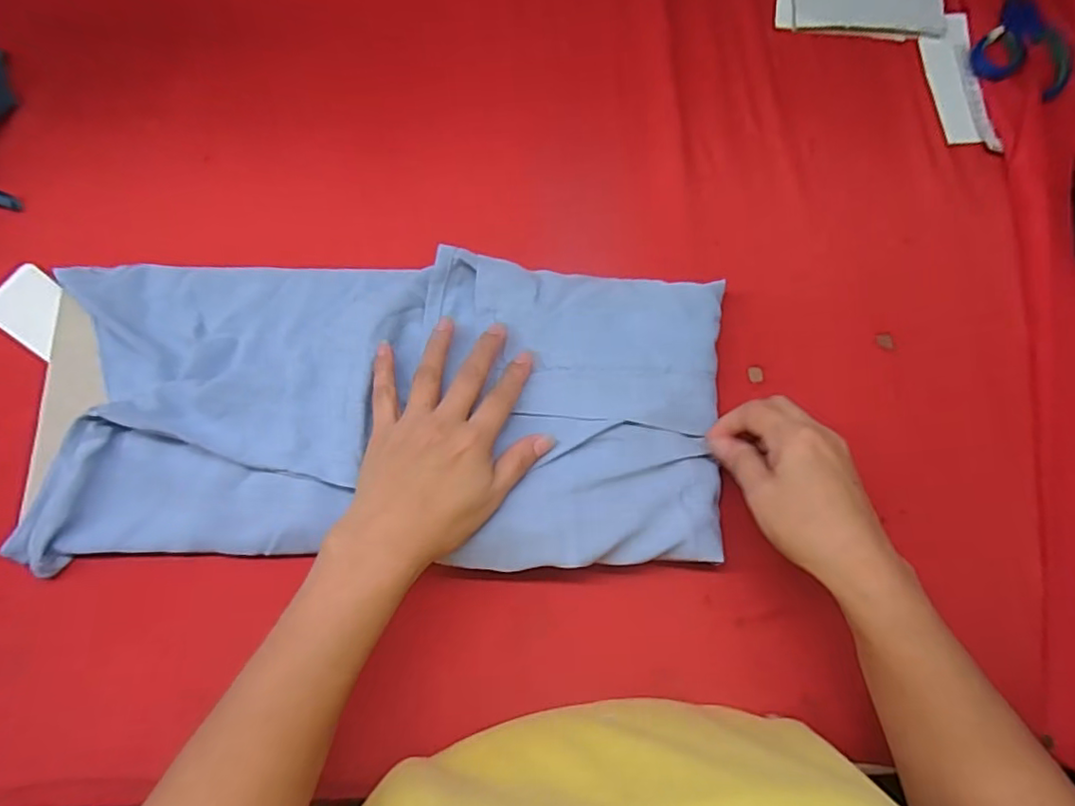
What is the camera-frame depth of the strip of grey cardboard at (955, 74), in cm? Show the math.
Edges: (952, 13), (991, 152)
Physical size across the view ≈ 11.9 cm
Size in the image = √((991 − 952)² + (152 − 13)²) = 144 px
Focal length ≈ 590 px
Distance from the camera = focal length × physical size ÷ size in the image = 590 × 11.9 ÷ 144 = 48.8 cm
